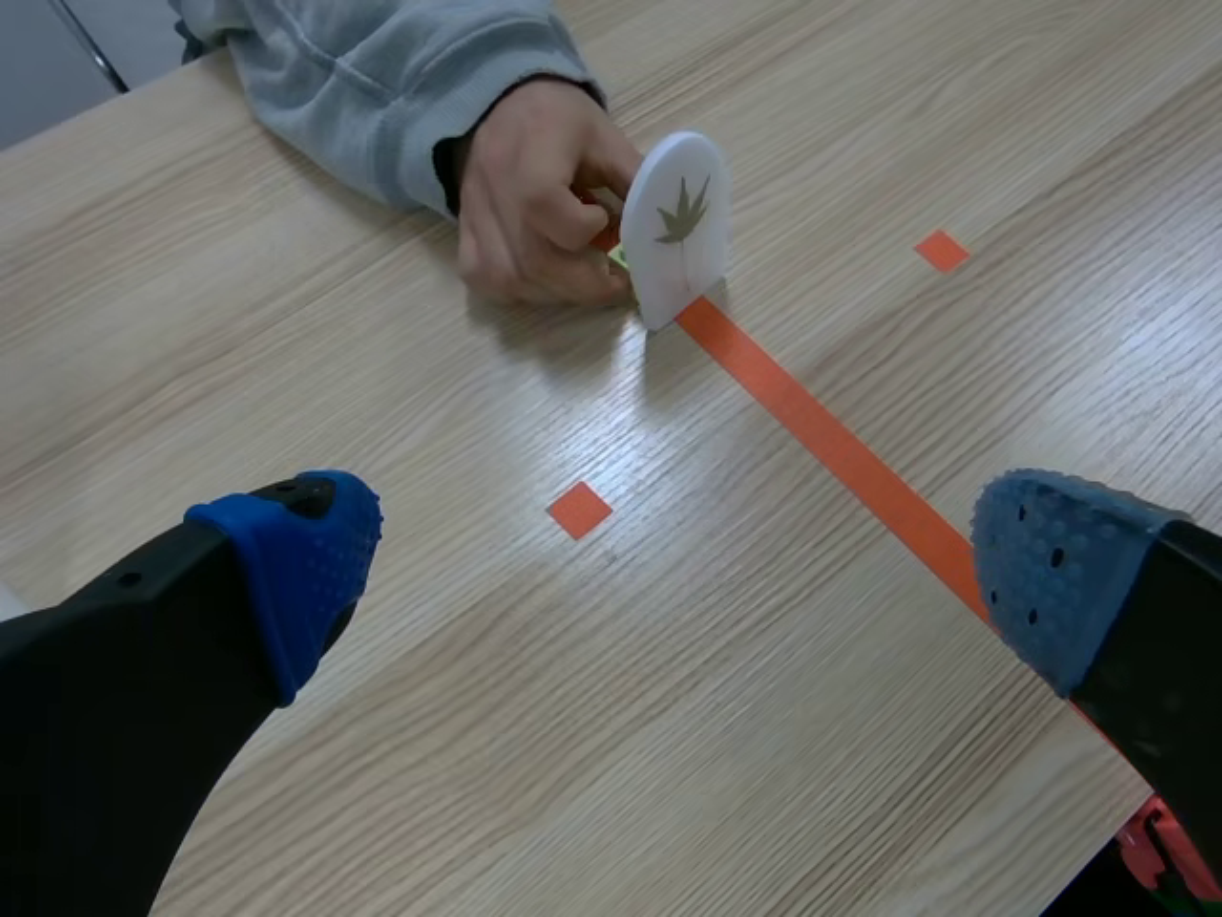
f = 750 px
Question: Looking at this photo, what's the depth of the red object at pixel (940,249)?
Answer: 36.1 centimeters

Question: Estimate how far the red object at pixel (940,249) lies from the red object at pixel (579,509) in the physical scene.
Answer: 21.7 centimeters

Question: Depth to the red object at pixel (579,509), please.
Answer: 31.2 centimeters

